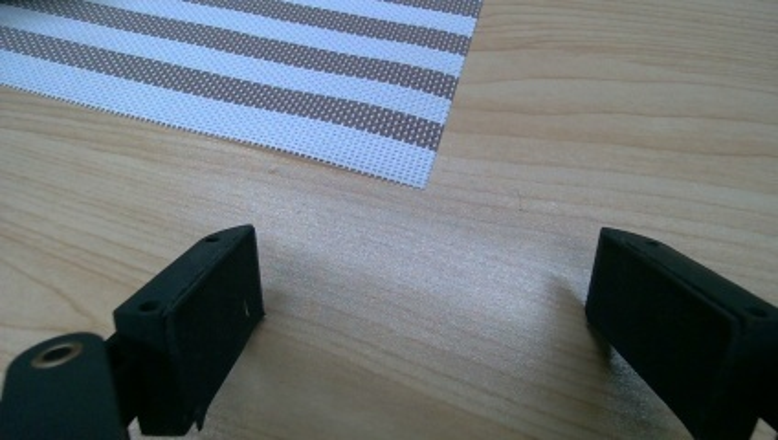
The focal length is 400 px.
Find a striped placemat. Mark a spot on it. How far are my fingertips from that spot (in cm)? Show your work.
Where the fingertips would meet: at (419, 243), depth ≈ 11.2 cm
Striped placemat: at (314, 77), depth ≈ 13.9 cm
Ahead = object depth − fingertip depth = 13.9 − 11.2 = 2.7 cm
Right of the fingertips ≈ -3.5 cm
Down from the fingertips ≈ -5.6 cm
Total distance = √(ahead² + right² + down²) = √(2.7² + (-3.5)² + (-5.6)²) = 7.1 cm
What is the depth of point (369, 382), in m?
0.092
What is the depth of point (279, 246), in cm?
10.9
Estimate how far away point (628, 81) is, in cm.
14.0
